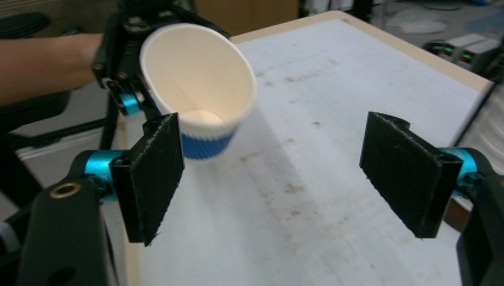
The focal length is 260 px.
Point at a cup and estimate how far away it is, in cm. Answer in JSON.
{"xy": [200, 89], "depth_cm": 19.3}
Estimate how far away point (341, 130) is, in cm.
35.2
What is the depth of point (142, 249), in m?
0.260
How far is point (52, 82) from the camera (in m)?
0.305
